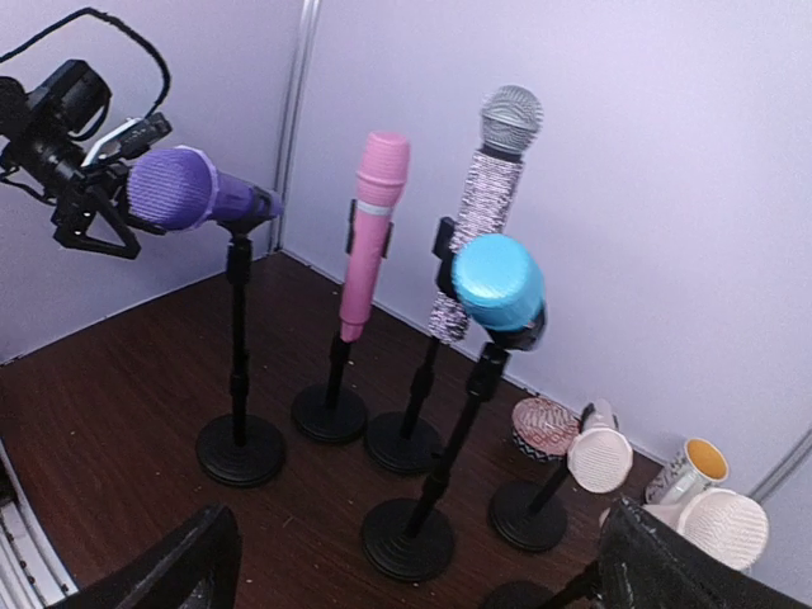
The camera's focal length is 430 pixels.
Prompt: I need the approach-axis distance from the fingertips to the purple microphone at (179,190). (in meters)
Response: 0.135

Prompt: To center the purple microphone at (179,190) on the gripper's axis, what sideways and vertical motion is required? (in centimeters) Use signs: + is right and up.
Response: (-12.0, 6.1)

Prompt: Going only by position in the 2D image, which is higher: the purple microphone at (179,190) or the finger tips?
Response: the purple microphone at (179,190)

